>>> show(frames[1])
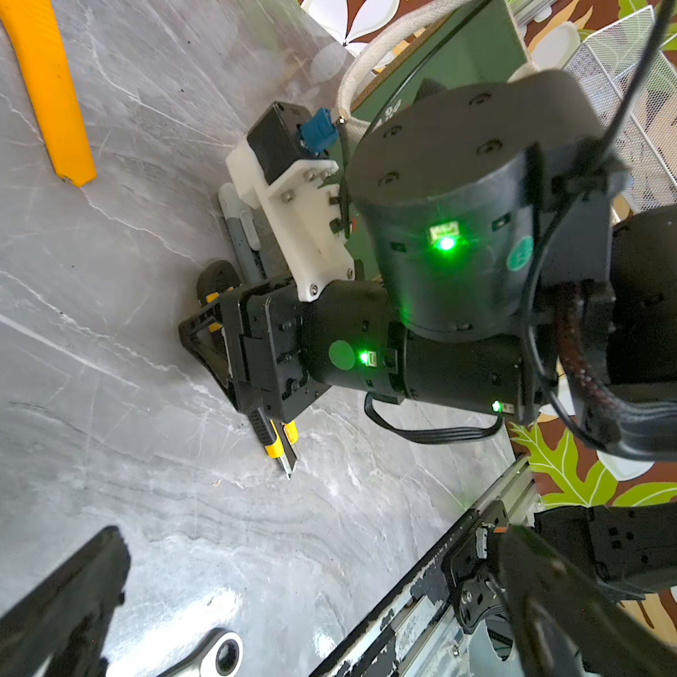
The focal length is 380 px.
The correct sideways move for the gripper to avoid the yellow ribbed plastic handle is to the right.
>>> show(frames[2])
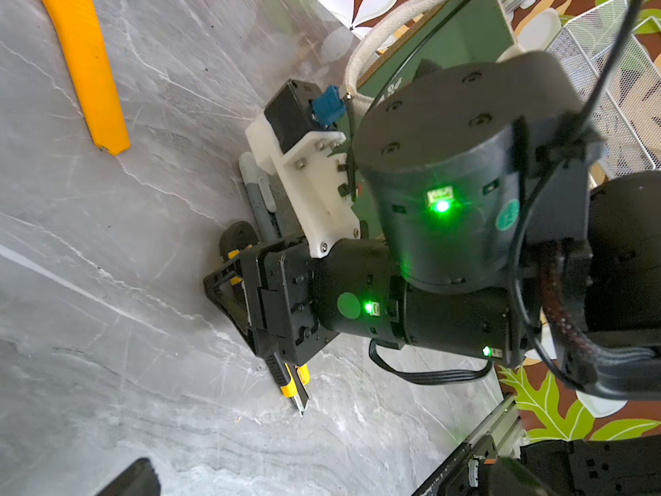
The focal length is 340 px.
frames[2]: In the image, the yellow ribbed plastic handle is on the left.
